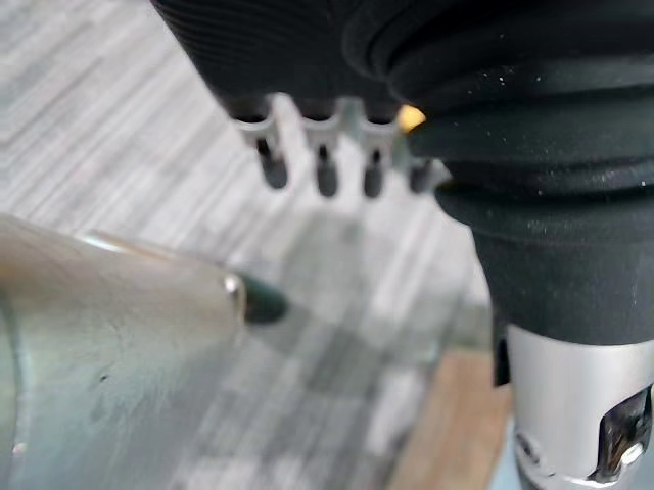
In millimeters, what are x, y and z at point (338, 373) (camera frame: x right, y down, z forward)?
(4, 190, 495)

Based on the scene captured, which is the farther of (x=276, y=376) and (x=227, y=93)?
(x=276, y=376)

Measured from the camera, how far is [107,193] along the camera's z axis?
46.6 centimetres

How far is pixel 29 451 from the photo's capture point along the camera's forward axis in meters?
0.10

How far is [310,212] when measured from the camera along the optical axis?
0.54m

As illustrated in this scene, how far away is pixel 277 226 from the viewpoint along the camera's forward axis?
517 millimetres

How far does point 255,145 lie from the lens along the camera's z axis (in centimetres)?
13.9

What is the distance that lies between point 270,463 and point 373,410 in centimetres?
17.1

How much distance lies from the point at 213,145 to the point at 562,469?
1.859ft

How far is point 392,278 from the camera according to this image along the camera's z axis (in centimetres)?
55.2

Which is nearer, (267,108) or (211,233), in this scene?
(267,108)

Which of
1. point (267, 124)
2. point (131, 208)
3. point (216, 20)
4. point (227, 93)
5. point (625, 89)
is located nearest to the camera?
point (625, 89)

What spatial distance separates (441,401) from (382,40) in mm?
535

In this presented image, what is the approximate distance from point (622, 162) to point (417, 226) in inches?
21.84

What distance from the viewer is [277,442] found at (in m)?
0.45

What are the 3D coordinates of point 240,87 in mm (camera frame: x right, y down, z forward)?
(-28, -48, 89)

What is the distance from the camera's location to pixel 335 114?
0.411 ft

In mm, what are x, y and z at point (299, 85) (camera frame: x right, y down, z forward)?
(-10, -49, 88)

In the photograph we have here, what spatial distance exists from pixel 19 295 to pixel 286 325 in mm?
401

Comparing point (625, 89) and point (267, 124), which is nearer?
point (625, 89)

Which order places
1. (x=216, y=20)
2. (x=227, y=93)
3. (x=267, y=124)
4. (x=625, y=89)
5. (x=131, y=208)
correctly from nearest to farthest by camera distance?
(x=625, y=89) < (x=216, y=20) < (x=227, y=93) < (x=267, y=124) < (x=131, y=208)

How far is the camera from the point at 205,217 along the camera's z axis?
0.49 metres

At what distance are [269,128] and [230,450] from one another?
0.47 m
